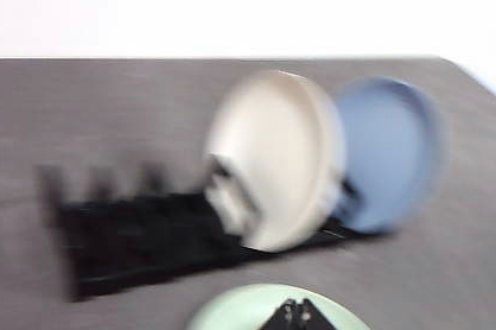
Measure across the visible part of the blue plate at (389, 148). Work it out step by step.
Actual span ≈ 19.7 cm
Edges: (386, 232), (387, 79)
Span in pixels = √((387 − 386)² + (232 − 79)²) = 153 px
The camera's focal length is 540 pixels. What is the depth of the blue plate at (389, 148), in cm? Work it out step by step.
Depth = focal length × actual span ÷ span in pixels = 540 × 19.7 ÷ 153 = 69.5 cm
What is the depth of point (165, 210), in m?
0.635
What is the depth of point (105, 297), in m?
0.541
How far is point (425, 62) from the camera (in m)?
1.207
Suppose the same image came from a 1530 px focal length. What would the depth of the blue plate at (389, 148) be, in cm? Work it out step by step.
Depth = focal length × actual span ÷ span in pixels = 1530 × 19.7 ÷ 153 = 197.0 cm
